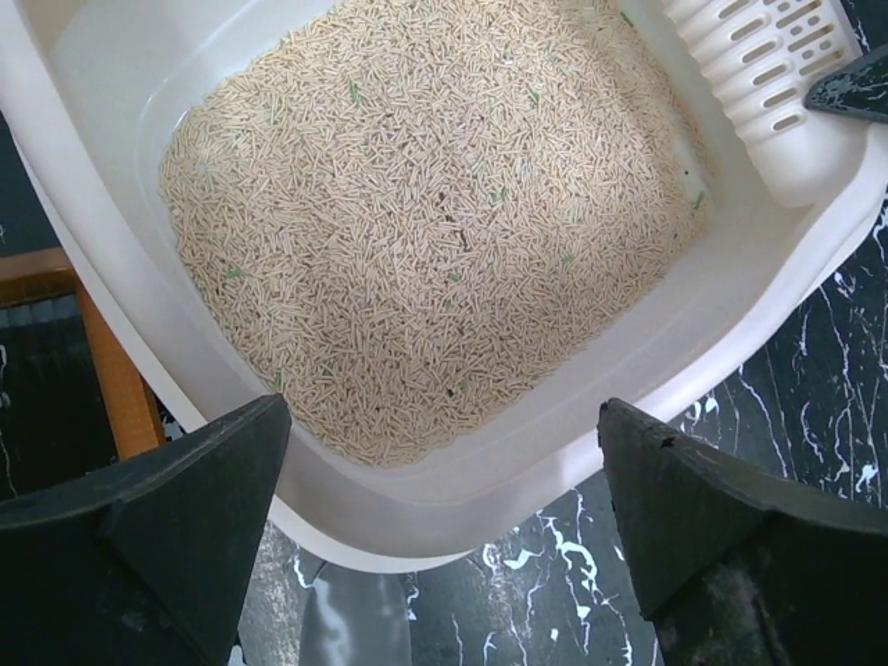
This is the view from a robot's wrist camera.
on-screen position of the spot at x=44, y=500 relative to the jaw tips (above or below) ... below
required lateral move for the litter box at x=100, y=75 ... left
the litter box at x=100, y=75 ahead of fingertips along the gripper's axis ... 15.0 cm
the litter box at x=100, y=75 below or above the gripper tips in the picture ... above
